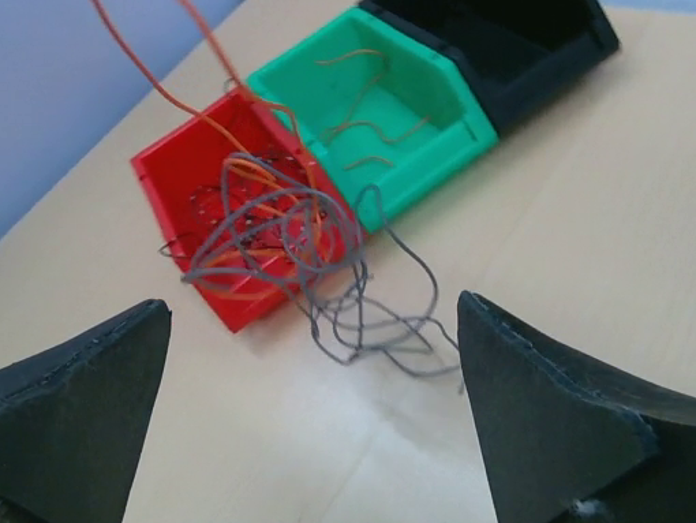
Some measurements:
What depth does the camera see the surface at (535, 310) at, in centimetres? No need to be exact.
Approx. 34 centimetres.
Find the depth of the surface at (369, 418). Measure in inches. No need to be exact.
Approx. 14 inches.
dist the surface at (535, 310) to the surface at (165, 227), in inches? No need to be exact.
Approx. 10 inches.
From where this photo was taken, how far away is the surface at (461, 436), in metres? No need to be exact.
Approx. 0.32 metres.
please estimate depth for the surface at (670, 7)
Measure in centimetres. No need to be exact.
Approx. 44 centimetres.
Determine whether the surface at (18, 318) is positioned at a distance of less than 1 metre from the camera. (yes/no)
Yes.
